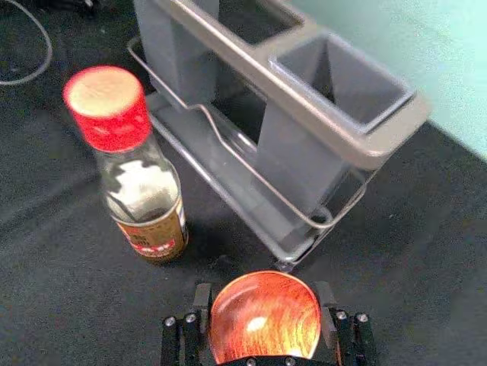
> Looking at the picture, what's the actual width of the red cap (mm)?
Somewhere near 29 millimetres.
